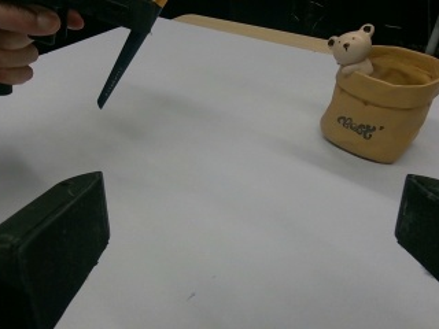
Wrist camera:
In the real scene, point [9, 65] and point [233, 299] are separated by 24.0 cm, point to point.
Relative to the camera, the holder at [382, 103] sits at a depth of 22.2 cm.
Measured point to point, point [282, 296] and the holder at [382, 103] are 15.8 cm apart.
Point [233, 299] is at a depth of 18.6 cm.
The distance from the camera to point [140, 114] is 36.2 cm.
Measured from the camera, point [9, 65] is 23.2 cm away.
From the camera's viewpoint, the closer of point [63, 243] and point [282, 296] is point [63, 243].
Comparing how far point [346, 43] and point [119, 96] are from the camera, the nearer is point [346, 43].
